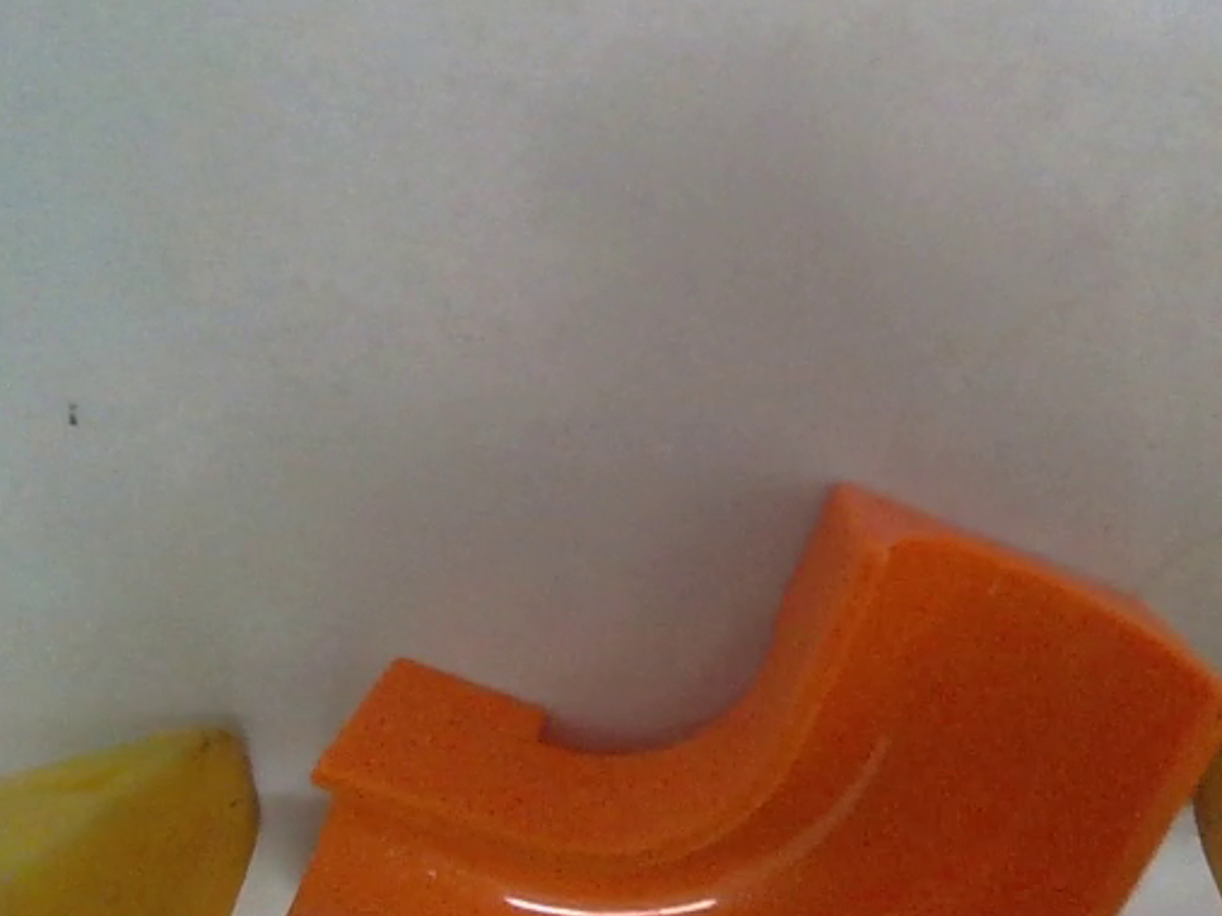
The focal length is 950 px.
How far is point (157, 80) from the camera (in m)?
0.076
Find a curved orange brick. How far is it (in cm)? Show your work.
Pixel: (755, 787)
Edges: (331, 744), (1218, 744)
Size in the image = 1218 − 331 = 887 px
True size ≈ 7.2 cm
Depth = focal length × true size / size in the image = 950 × 7.2 / 887 = 7.7 cm
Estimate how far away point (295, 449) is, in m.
0.084
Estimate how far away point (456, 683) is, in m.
0.090
